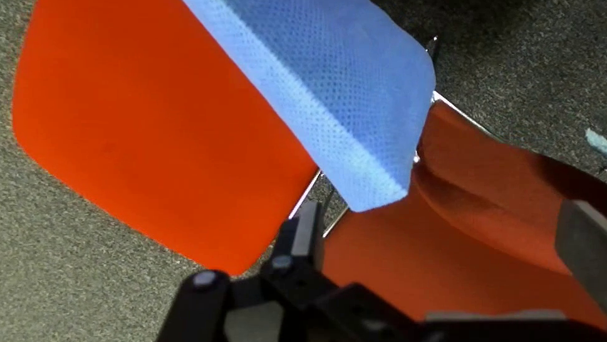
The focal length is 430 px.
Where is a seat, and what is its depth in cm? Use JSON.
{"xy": [146, 122], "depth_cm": 60.3}
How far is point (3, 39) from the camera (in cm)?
111.0
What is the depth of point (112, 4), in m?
0.55
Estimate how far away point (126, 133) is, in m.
0.61
